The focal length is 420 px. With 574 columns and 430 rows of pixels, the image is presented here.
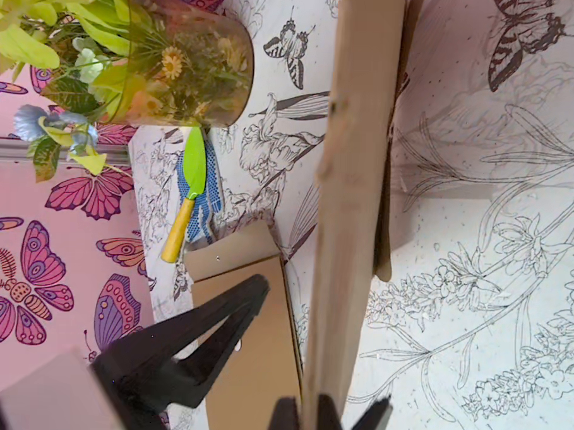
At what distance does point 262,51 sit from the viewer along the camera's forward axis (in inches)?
20.94

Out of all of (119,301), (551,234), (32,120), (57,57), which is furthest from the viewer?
(119,301)

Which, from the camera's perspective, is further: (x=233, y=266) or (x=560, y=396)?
(x=233, y=266)

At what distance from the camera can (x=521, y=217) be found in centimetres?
30.5

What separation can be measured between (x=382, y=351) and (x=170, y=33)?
0.39 metres

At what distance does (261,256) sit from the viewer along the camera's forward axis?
542mm

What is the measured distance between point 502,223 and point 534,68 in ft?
0.35

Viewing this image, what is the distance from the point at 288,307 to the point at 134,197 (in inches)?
23.86

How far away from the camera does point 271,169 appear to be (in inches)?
20.82

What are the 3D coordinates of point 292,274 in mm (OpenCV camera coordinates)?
(7, 64, 510)

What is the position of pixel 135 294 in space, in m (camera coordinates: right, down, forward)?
(-0.315, 0.151, 0.916)

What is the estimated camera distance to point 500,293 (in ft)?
1.05

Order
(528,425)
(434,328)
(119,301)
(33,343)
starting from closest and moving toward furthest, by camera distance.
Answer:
(528,425), (434,328), (33,343), (119,301)

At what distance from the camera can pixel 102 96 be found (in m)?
0.49

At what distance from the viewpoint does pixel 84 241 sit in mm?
890

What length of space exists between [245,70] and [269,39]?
50mm

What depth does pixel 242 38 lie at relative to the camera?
542mm

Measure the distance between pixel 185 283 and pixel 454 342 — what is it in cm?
48.5

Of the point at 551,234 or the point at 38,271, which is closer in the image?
the point at 551,234

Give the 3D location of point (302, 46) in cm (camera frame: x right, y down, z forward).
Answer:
(1.8, -18.0, 47.3)

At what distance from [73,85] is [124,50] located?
72 mm

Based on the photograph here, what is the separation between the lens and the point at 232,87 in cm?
54.0

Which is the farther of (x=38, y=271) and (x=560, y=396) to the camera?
(x=38, y=271)
